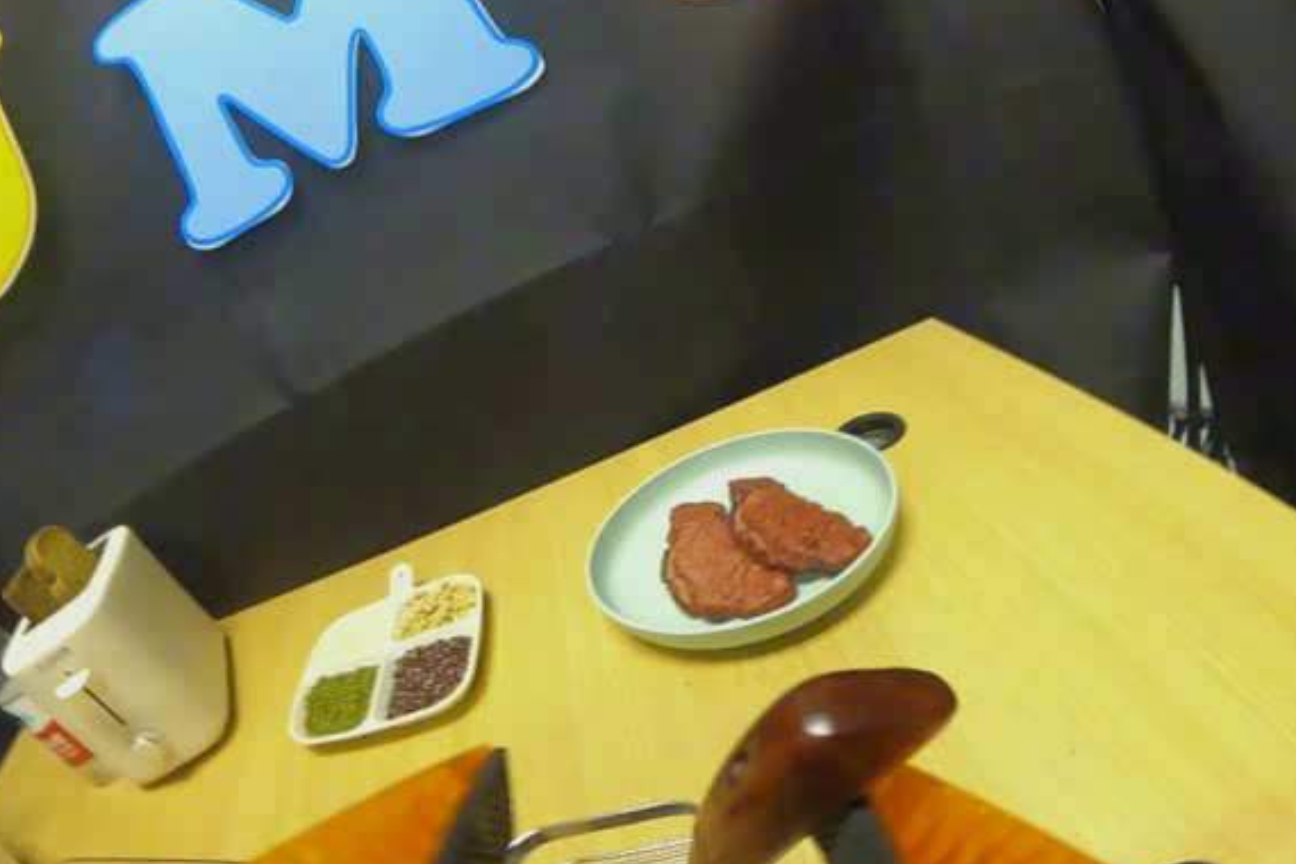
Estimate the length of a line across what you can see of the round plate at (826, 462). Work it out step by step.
Actual span ≈ 20.4 cm
Edge pixels: (589, 591), (896, 489)
Span in the image = √((896 − 589)² + (591 − 489)²) = 324 px
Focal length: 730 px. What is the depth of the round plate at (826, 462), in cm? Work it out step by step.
Distance = focal length × actual span / span in the image = 730 × 20.4 / 324 = 46.0 cm
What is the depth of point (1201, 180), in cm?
48.6
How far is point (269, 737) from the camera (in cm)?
46.0
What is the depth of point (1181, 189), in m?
0.52
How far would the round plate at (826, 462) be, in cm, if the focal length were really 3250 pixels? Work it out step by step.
Distance = focal length × actual span / span in the image = 3250 × 20.4 / 324 = 204.6 cm
